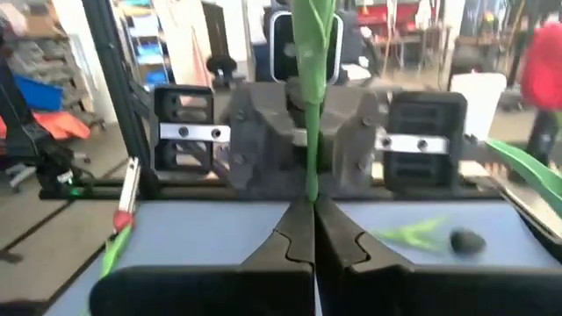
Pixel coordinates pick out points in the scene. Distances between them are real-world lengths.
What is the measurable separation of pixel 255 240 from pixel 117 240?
0.240 metres

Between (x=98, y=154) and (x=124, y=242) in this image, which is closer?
(x=124, y=242)

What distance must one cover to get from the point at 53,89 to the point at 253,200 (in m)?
3.648

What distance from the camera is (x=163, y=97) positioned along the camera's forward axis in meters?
0.176

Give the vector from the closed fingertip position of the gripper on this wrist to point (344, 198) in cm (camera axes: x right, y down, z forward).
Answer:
(11.3, 6.4, 48.4)

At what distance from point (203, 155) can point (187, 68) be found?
392.5 centimetres

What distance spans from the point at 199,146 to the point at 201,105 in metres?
0.027

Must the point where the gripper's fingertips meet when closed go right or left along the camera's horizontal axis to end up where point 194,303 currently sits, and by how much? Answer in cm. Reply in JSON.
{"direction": "left", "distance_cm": 2.2}

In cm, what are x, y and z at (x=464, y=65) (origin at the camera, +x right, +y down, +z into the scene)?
(255.7, -134.1, 399.7)

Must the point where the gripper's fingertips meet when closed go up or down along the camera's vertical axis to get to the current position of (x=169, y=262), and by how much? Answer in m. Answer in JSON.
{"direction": "down", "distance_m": 0.151}

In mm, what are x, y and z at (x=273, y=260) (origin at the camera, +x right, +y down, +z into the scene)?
(-2, 21, 59)

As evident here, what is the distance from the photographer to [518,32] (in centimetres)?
340.2

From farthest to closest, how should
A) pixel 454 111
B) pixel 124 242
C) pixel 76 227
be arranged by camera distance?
pixel 76 227
pixel 124 242
pixel 454 111

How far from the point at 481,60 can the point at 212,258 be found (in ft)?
15.244

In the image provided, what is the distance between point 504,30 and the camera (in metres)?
3.522

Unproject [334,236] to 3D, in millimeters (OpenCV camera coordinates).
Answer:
(12, 20, 72)

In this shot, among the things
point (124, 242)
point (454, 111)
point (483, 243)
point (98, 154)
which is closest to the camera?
point (454, 111)

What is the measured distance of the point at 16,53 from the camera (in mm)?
3148

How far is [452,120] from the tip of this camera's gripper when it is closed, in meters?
0.109

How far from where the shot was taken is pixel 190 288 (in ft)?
0.112

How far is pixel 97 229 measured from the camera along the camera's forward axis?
566 millimetres

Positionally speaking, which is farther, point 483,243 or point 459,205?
point 459,205

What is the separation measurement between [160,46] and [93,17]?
3586 millimetres

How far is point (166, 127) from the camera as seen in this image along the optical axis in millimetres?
175

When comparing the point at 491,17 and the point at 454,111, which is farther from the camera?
the point at 491,17

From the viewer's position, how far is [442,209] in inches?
21.32

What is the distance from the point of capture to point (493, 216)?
506 millimetres
